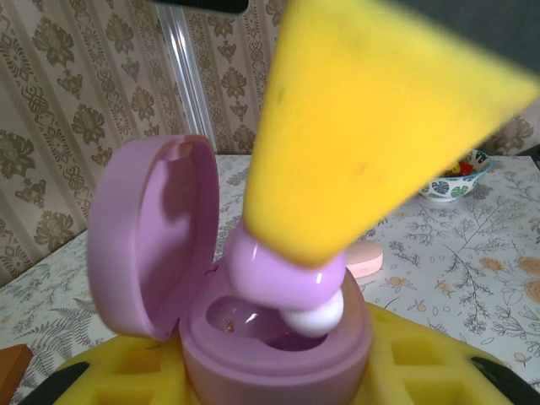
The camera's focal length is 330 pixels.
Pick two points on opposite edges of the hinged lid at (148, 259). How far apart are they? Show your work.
True span ~ 3.5 cm
Opposite edges: (139, 335), (164, 136)
Span in the image = sqrt((164 - 139)**2 + (335 - 136)**2) = 201 px
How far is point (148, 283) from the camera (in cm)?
6.4
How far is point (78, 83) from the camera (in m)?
0.567
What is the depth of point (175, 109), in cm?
79.4
